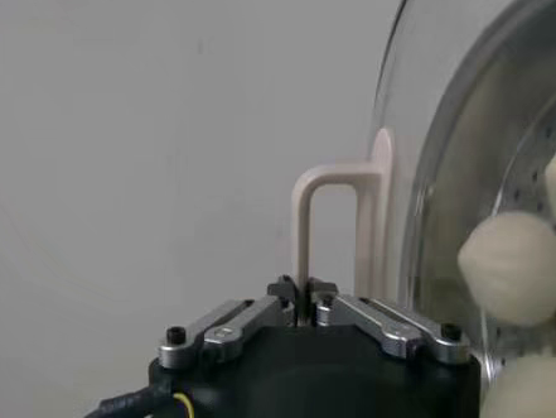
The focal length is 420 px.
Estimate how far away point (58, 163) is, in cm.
58.4
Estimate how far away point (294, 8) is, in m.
0.53
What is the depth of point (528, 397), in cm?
22.7
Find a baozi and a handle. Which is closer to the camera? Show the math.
Baozi: at (516, 267), depth: about 26.2 cm
Handle: at (325, 201), depth: about 55.8 cm
Comparison: 26.2 < 55.8
Answer: baozi
